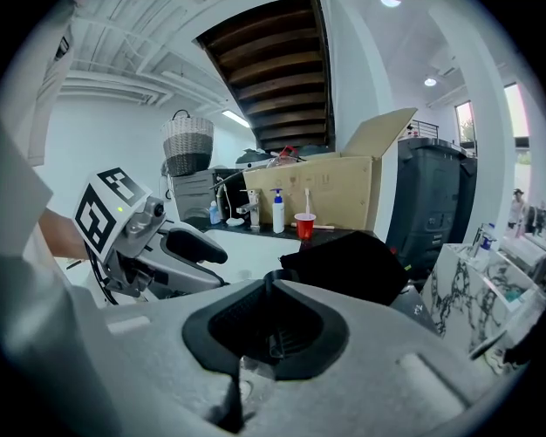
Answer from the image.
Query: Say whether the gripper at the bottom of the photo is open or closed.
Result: The gripper's jaws look closed, or very nearly so.
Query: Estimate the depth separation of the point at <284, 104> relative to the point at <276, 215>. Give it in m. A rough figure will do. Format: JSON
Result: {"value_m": 1.0}
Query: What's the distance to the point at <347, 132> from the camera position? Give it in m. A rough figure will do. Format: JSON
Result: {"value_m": 1.1}
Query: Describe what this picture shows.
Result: A fisheye view from a gripper shows another hand-held gripper with black-and-white markers on the left, a counter with pump bottles, a red cup and a large cardboard box, and dark bins and a marble-patterned surface to the right.
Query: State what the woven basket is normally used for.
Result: It is normally used for storing or carrying things.
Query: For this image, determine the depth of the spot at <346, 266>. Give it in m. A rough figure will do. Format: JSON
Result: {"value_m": 0.3}
